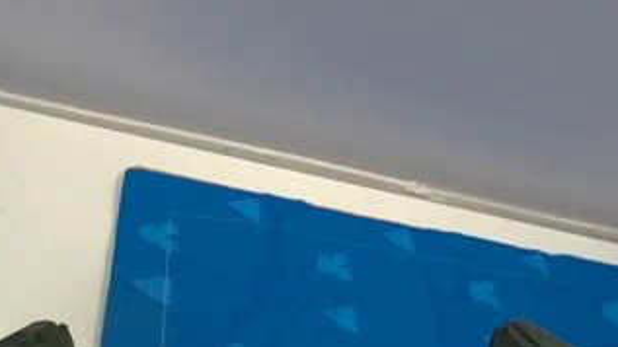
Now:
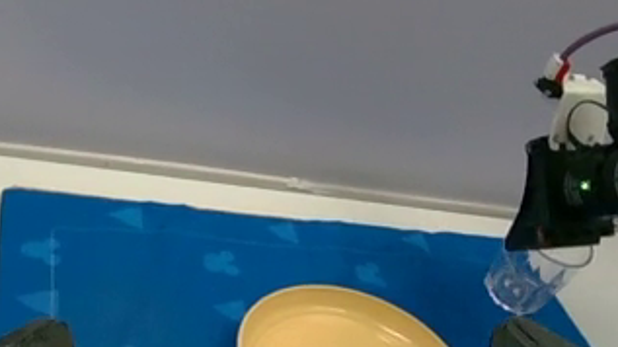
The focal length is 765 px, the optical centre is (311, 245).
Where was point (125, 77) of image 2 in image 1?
[257, 65]
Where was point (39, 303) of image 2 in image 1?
[154, 289]
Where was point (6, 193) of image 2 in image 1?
[129, 173]
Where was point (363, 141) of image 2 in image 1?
[490, 151]
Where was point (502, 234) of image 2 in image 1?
out of view
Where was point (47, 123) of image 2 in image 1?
[175, 105]
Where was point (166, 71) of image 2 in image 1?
[298, 62]
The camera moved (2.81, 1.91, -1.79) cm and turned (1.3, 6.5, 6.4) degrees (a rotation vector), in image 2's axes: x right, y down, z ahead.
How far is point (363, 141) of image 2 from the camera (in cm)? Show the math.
Match in image 1: (490, 151)
Lens distortion: small
Corrected for the turn = (490, 151) rotated by (-1.3, -6.5, -6.4) degrees = (390, 156)
Parallax in x = 390 - 363 = 27 px
Pixels from centre = 390 - 311 = 79 px
Depth = (focal length * move right - pixels from centre * move ahead) / parallax = (765 * 2.81 - 79 * (-1.79)) / 27 = (2149.65 - (-141.41)) / 27 = 2291.06 / 27 = 84.9 cm
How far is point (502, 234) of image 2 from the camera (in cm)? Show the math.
Match in image 1: out of view, so can't triangulate
Depth ~ 90.4 cm
